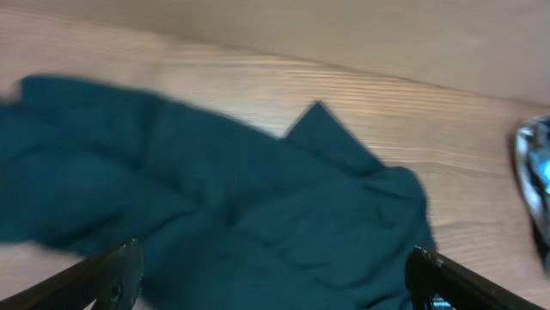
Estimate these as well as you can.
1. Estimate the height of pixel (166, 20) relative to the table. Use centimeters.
3.7
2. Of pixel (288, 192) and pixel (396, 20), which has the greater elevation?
pixel (396, 20)
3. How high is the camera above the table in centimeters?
36.6
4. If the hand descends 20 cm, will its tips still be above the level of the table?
yep
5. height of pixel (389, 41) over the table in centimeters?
9.0
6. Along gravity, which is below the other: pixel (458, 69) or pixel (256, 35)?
pixel (256, 35)
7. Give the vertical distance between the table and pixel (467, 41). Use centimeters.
12.6
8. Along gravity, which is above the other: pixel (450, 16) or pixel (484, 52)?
pixel (450, 16)
